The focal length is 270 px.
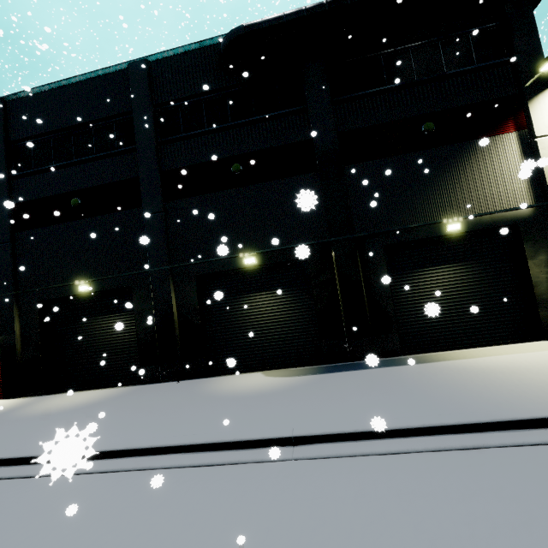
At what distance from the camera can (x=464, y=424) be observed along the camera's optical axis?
5242 millimetres

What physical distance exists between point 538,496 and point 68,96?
20.7 m

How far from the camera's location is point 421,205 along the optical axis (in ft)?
35.7

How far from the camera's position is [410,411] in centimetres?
601

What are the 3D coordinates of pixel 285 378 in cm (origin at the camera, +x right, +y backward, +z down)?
(41, -972, 372)

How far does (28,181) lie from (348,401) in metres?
17.5

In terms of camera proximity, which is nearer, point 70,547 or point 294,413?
point 70,547

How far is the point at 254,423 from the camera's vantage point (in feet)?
21.4

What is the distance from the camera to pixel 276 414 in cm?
681

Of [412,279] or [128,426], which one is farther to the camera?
[412,279]

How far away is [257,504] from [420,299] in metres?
9.45

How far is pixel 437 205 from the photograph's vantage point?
10797mm

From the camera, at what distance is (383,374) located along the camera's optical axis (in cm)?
869

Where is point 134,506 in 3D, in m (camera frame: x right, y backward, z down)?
(-2.35, -4.63, 3.93)

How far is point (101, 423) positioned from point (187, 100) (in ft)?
43.5

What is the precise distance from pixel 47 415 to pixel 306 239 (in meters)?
11.3

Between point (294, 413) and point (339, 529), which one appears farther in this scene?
point (294, 413)

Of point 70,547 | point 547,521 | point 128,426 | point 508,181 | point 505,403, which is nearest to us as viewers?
point 547,521

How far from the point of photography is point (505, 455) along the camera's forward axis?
4562 millimetres

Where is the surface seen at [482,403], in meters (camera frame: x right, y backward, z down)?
(4.49, -5.91, 2.80)

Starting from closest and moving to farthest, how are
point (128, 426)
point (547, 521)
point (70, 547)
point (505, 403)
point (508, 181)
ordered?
point (547, 521)
point (70, 547)
point (505, 403)
point (128, 426)
point (508, 181)

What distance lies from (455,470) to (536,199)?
1089 cm

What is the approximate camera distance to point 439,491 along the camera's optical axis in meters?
4.02
